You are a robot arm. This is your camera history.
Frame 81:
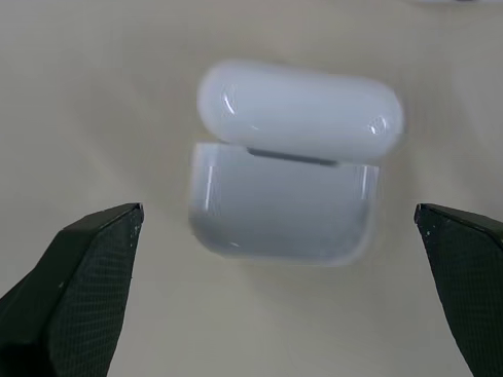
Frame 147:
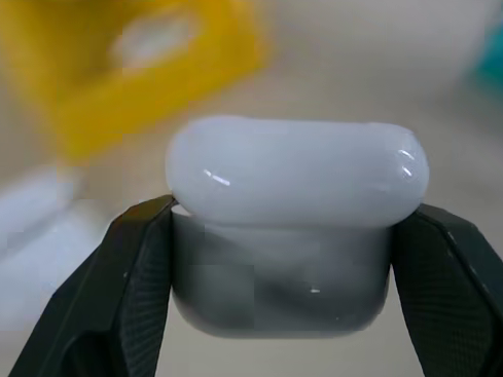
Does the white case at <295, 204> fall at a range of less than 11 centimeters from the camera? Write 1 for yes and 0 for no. 1
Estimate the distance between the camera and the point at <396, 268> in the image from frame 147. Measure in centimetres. 9.3
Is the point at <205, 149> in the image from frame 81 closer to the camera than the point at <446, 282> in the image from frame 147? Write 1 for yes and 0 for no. 0
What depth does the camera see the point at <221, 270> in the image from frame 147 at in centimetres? 8.5
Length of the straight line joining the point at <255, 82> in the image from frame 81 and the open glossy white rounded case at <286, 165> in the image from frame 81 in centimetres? 2.1
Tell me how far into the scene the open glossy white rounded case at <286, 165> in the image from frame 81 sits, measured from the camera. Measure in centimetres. 9.8
